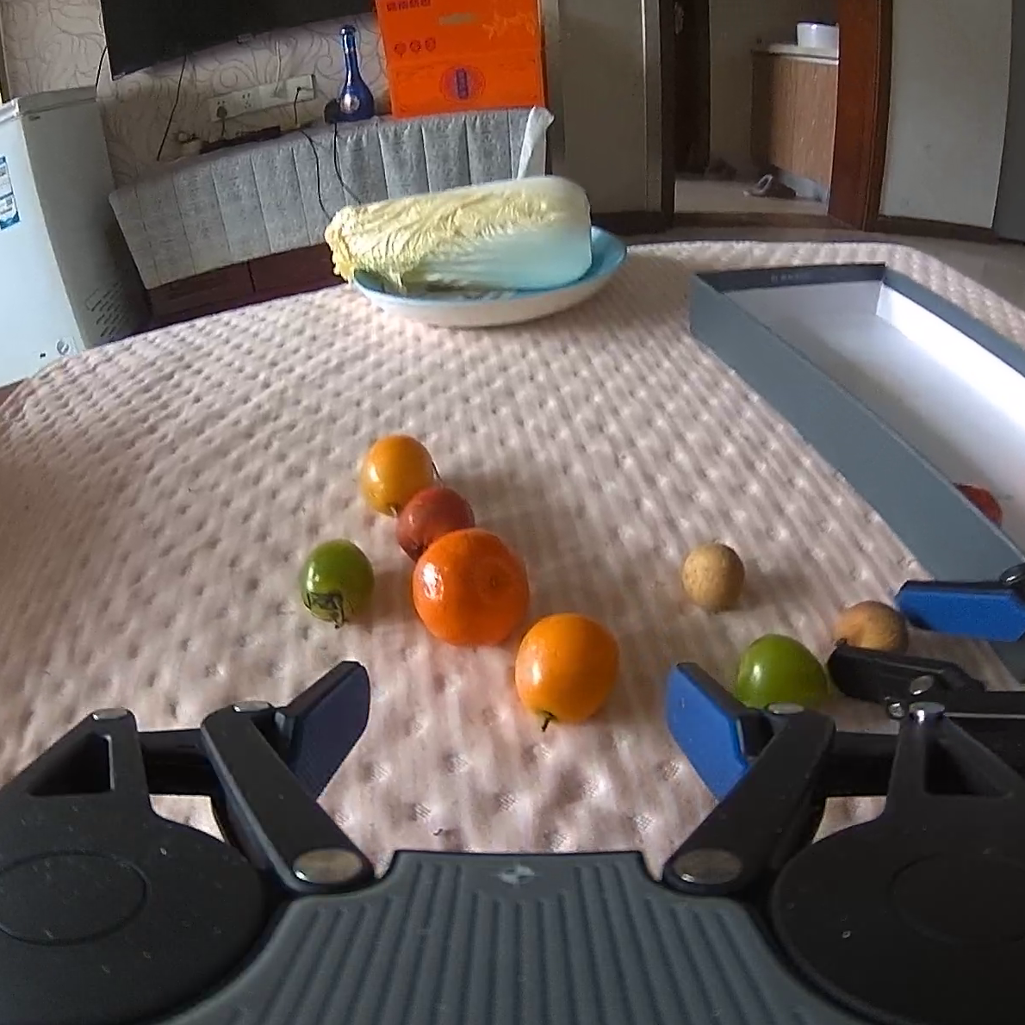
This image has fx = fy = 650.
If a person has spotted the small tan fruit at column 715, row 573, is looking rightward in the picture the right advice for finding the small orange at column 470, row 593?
no
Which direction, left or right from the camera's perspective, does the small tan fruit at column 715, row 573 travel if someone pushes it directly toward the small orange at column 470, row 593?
left
